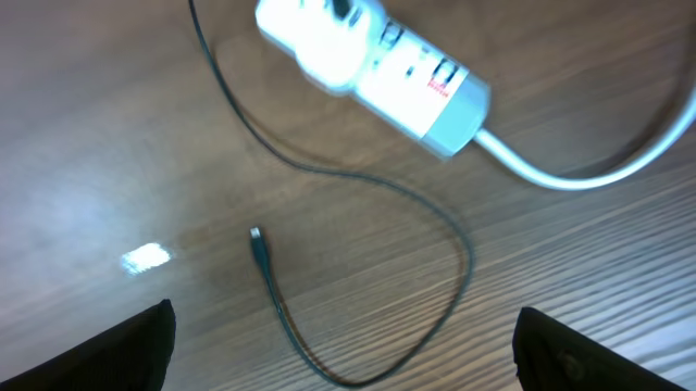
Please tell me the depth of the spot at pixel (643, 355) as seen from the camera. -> It's roughly 29.1 centimetres from the lens.
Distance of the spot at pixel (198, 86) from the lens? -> It's roughly 31.4 centimetres from the lens.
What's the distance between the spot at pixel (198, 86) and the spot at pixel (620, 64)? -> Close to 36.9 centimetres.
